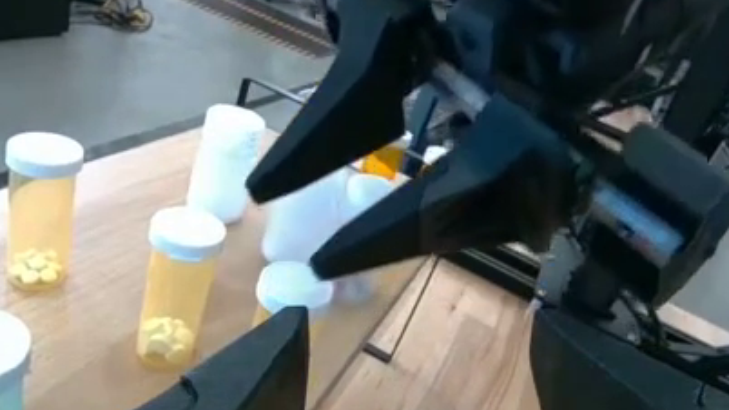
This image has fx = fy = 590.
Quick question, how long is the yellow pill bottle near (x=185, y=231)? I make the yellow pill bottle near (x=185, y=231) about 66 millimetres.
For my lab report, what is the width of the yellow pill bottle near (x=185, y=231)? It measures about 23 millimetres.
what's the real distance the yellow pill bottle near (x=185, y=231) to the yellow medicine bottle near (x=291, y=287) It's about 43 millimetres.
